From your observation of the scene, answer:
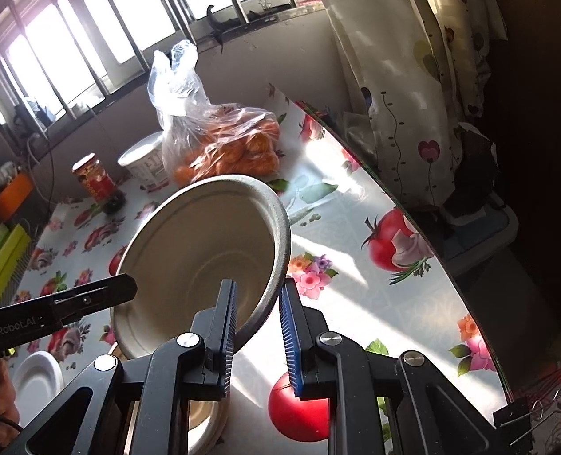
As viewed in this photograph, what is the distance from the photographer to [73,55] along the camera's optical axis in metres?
0.486

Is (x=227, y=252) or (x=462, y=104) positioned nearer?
(x=227, y=252)

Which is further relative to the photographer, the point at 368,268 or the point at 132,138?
the point at 132,138

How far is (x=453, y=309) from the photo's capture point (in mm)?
182

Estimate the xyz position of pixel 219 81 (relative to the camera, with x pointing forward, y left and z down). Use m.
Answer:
(0.599, 0.146, -0.364)

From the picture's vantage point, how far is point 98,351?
0.873ft

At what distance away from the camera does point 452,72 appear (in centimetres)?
57.4

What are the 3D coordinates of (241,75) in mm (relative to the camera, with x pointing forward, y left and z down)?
(598, 91, -378)

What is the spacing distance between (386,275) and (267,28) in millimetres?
629

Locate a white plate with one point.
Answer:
(37, 376)

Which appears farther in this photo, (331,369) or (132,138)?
(132,138)

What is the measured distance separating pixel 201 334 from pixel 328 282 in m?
0.182

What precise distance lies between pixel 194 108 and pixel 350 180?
22.2 centimetres

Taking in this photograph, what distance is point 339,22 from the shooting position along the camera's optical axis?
0.371 metres

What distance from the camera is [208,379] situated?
0.218 ft

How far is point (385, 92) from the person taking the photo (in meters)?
0.409

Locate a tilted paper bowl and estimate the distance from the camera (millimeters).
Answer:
(201, 256), 196 millimeters

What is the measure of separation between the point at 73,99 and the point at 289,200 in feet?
2.414

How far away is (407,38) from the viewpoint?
324 mm
